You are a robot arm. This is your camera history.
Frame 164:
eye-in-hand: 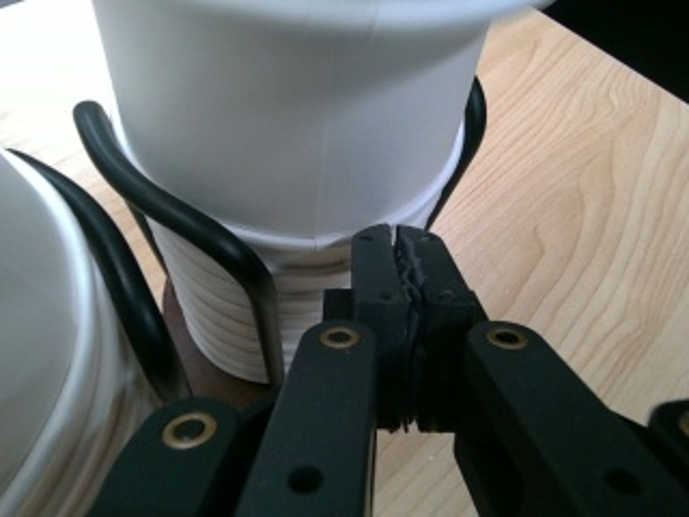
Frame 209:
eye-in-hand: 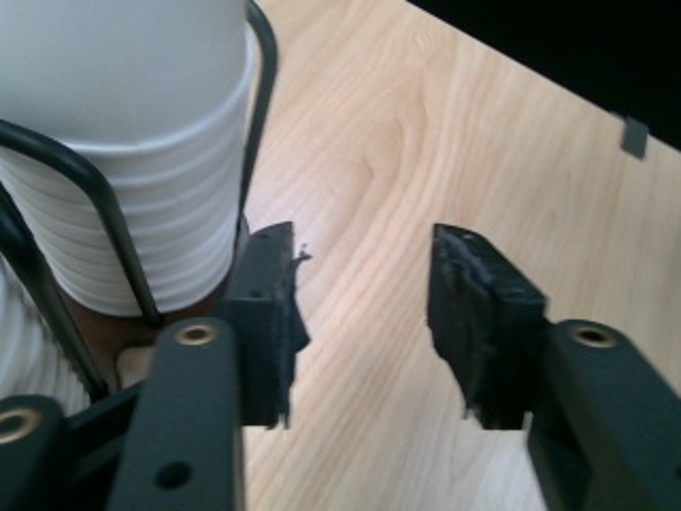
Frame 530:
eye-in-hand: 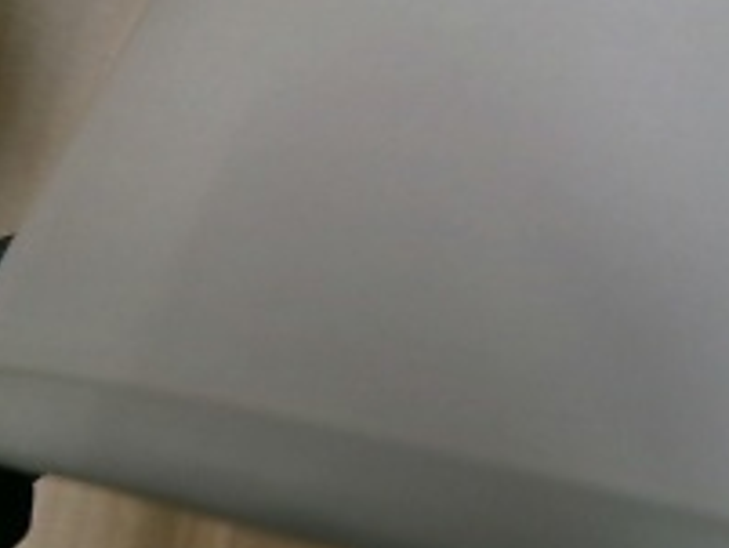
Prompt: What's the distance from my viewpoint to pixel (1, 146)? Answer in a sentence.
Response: The depth is 16.1 cm.

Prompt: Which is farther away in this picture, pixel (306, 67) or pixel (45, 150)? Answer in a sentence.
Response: The more distant is pixel (45, 150).

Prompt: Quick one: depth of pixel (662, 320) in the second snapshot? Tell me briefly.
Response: Close to 30.9 cm.

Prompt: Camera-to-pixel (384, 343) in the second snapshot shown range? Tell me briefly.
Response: Somewhere near 24.8 cm.

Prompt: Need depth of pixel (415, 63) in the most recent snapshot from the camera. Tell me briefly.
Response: Around 7.3 cm.

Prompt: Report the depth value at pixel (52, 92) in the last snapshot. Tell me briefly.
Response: 16.5 cm.

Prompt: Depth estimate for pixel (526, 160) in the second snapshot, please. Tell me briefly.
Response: About 35.4 cm.

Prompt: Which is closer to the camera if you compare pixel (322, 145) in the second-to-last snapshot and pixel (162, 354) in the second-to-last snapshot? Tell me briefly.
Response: Going with pixel (162, 354) in the second-to-last snapshot.

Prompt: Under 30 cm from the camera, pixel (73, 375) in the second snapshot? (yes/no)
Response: Yes

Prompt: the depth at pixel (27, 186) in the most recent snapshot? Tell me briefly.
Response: About 16.1 cm from the camera.

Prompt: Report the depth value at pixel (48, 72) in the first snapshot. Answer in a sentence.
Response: The camera is 28.2 cm from pixel (48, 72) in the first snapshot.

